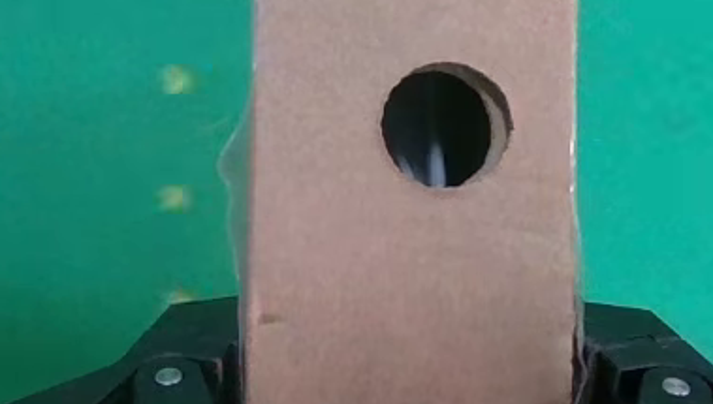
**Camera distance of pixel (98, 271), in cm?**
Pixel (98, 271) sits about 44.3 centimetres away.

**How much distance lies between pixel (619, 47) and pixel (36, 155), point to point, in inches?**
approx 13.2 inches

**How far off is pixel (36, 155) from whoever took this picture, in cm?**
I'd say 45.0 centimetres.

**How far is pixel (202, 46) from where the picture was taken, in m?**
It's about 0.457 metres away.

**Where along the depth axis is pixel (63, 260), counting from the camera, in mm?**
Roughly 443 millimetres from the viewpoint.

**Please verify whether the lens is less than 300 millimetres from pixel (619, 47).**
nope

